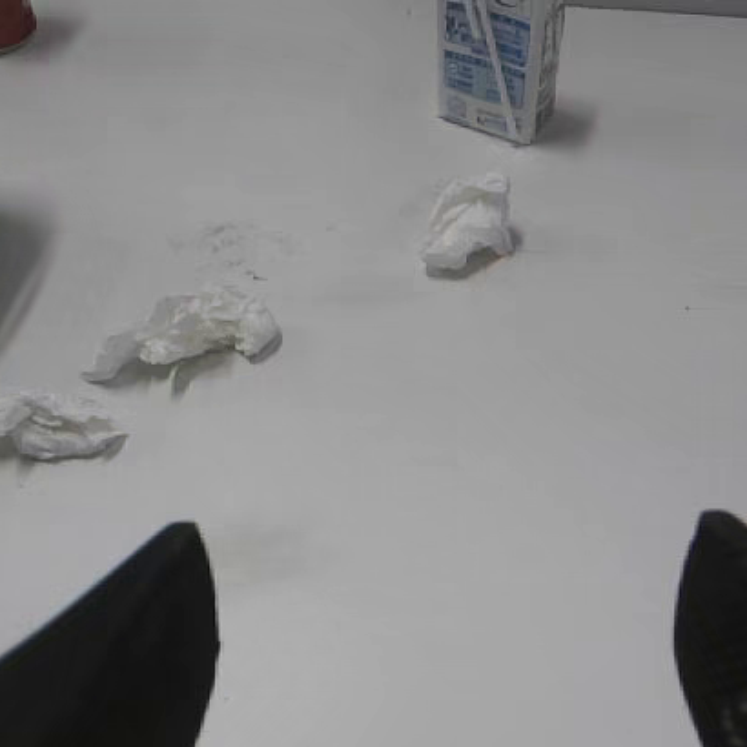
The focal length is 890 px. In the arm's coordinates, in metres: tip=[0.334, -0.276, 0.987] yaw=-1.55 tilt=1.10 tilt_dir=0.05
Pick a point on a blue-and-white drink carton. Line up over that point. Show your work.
Blue-and-white drink carton: pixel (500, 68)
Going straight down, the gripper lands: below the image
Gap right in the image ~ 0.024 m
Gap up in the image ~ 0.380 m
Image right, in the arm's axes = (cos(yaw), sin(yaw)) = (cos(-1.55), sin(-1.55)) = (0.021, -1.000)
Image up, in the arm's axes = (-sin(yaw), cos(yaw)) = (1.000, 0.021)
Move = gap right * image right + gap up * image up = 0.024 * (0.021, -1.000) + 0.380 * (1.000, 0.021) = (0.381, -0.016) m
Target = tip + move = (0.334, -0.276) + (0.381, -0.016) = (0.715, -0.292) m
Distance to move = sqrt(0.381**2 + (-0.016)**2) = 0.381 m
Lined up already (within 0.02 m)? 0.381 >= 0.02, so no
